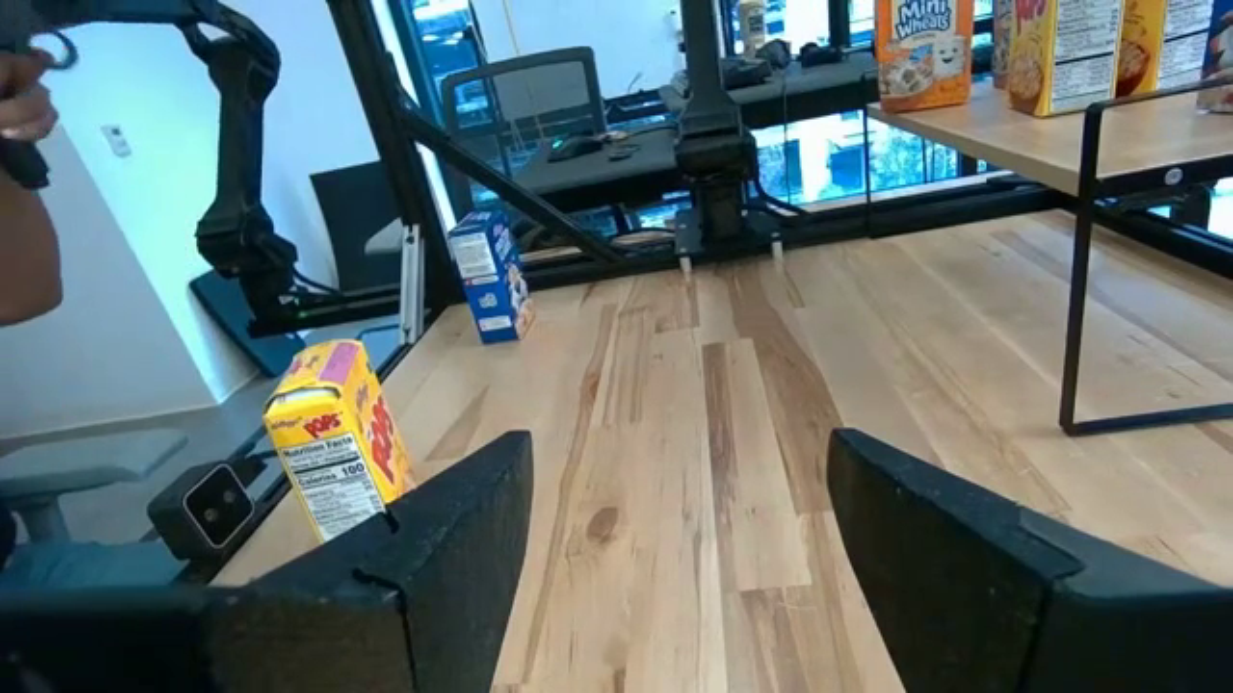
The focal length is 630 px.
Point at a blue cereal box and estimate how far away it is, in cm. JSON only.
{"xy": [486, 260], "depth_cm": 60.9}
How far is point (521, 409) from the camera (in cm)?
51.6
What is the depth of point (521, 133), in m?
1.824
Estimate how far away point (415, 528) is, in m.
0.070
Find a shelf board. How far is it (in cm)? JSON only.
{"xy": [1158, 135], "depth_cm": 34.1}
